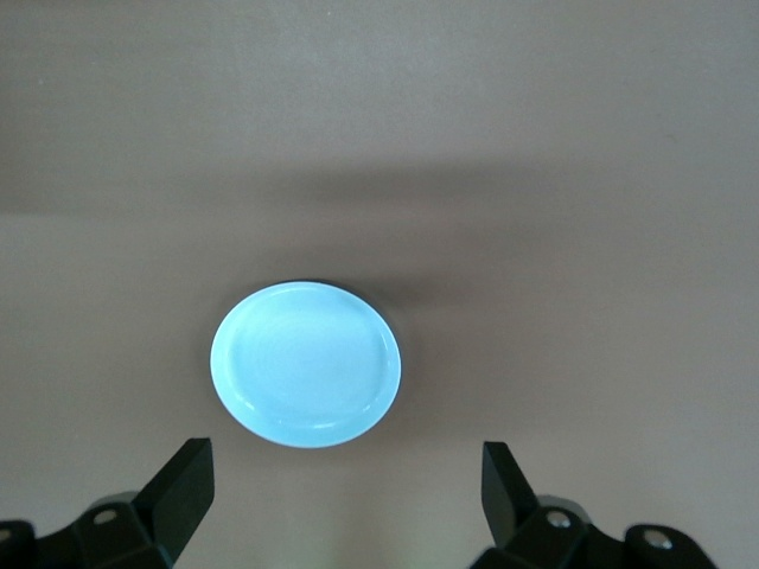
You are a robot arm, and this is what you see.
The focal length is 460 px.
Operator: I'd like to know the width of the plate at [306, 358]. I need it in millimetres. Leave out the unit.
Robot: 186
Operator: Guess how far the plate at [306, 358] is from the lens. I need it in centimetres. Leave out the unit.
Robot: 46.3
